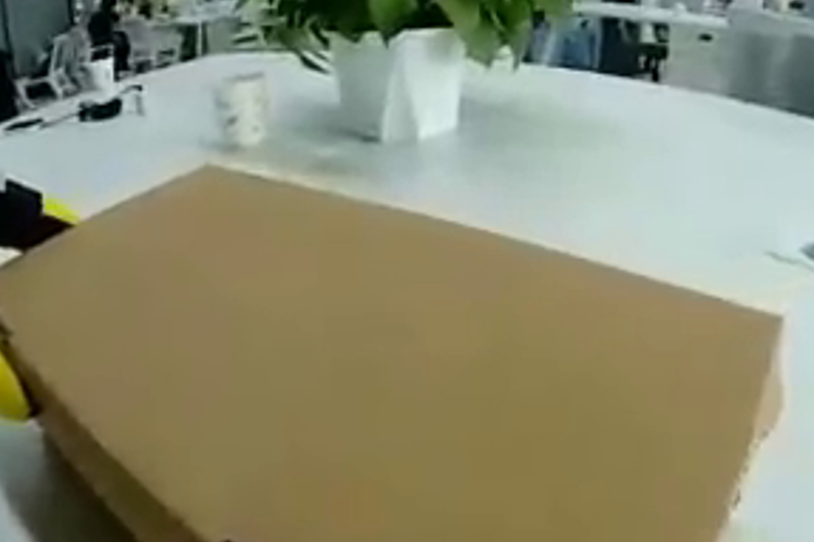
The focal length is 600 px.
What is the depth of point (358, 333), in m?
0.16
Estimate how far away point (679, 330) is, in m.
0.15
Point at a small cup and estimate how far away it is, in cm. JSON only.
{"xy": [242, 100], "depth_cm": 64.2}
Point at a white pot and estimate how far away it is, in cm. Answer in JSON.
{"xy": [398, 92], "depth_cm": 61.4}
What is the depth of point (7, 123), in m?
1.11
